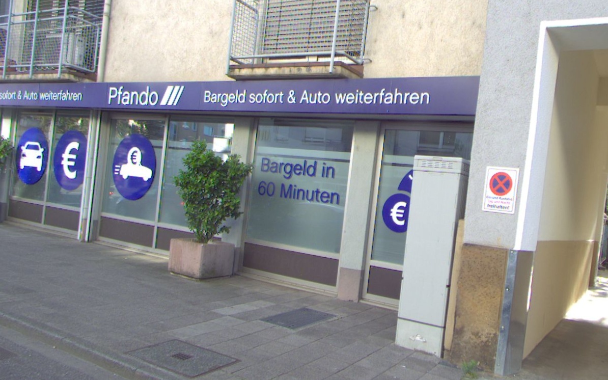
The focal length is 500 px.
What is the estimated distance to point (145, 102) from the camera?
29.0 feet

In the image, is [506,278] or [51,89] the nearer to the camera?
[506,278]

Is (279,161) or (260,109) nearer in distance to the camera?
(260,109)

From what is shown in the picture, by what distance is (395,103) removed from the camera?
20.2 ft

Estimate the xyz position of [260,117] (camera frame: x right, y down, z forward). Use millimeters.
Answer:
(-631, -1055, 7916)

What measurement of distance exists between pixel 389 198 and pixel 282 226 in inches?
72.4

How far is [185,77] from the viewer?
9.07 metres

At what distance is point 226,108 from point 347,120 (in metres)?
1.91

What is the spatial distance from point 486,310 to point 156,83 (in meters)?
6.77

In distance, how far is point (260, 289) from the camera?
718 cm

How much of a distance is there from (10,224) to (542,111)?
11430 mm

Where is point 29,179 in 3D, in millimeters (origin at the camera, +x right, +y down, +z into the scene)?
(-5880, -202, 11785)

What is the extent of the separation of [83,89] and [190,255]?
429 centimetres

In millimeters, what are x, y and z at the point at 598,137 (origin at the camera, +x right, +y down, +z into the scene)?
(5957, -1049, 9597)

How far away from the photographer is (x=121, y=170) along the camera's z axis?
9.99 meters

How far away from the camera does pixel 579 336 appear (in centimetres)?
630

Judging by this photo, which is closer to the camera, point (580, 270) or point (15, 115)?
point (580, 270)

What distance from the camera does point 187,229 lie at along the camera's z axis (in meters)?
8.86

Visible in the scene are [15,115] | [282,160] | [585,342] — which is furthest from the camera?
[15,115]

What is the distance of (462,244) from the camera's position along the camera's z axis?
461 cm

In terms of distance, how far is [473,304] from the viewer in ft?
14.6

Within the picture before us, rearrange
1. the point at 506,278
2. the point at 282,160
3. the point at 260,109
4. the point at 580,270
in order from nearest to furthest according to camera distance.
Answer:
the point at 506,278 → the point at 260,109 → the point at 282,160 → the point at 580,270

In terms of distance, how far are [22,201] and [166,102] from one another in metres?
5.39
